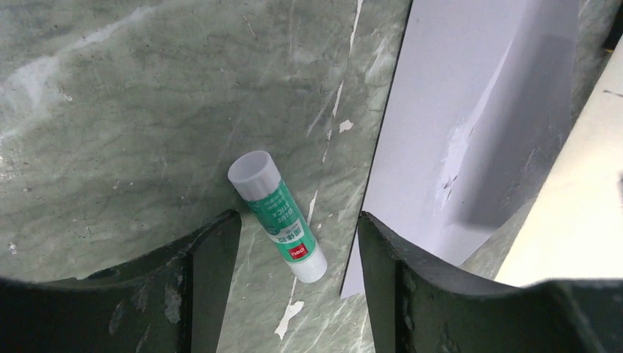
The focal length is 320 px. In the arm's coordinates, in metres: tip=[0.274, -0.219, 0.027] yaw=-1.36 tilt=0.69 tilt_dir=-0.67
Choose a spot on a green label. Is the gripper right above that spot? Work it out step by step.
Green label: pixel (275, 209)
Going straight down, the gripper lands at: (297, 215)
Gap right in the picture ≈ -0.011 m
Gap up in the picture ≈ 0.006 m
Picture right, in the arm's axes = (cos(yaw), sin(yaw)) = (cos(-1.36), sin(-1.36)) = (0.209, -0.978)
Picture up, in the arm's axes = (-sin(yaw), cos(yaw)) = (0.978, 0.209)
Move = gap right × picture right + gap up × picture up = -0.011 × (0.209, -0.978) + 0.006 × (0.978, 0.209) = (0.004, 0.012) m
New position = tip + move = (0.274, -0.219) + (0.004, 0.012) = (0.278, -0.207) m
Length of the move = √(0.004² + 0.012²) = 0.013 m
Lined up (within 0.02 m)? 0.013 < 0.02, so yes
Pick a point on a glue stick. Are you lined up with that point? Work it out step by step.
Glue stick: pixel (253, 176)
Going straight down, the gripper lands at: (297, 215)
Gap right in the picture ≈ -0.019 m
Gap up in the picture ≈ 0.023 m
Picture right, in the arm's axes = (cos(yaw), sin(yaw)) = (cos(-1.36), sin(-1.36)) = (0.209, -0.978)
Picture up, in the arm's axes = (-sin(yaw), cos(yaw)) = (0.978, 0.209)
Move = gap right × picture right + gap up × picture up = -0.019 × (0.209, -0.978) + 0.023 × (0.978, 0.209) = (0.019, 0.023) m
New position = tip + move = (0.274, -0.219) + (0.019, 0.023) = (0.293, -0.196) m
Length of the move = √(0.019² + 0.023²) = 0.030 m
Lined up (within 0.02 m)? 0.030 ≥ 0.02, so no
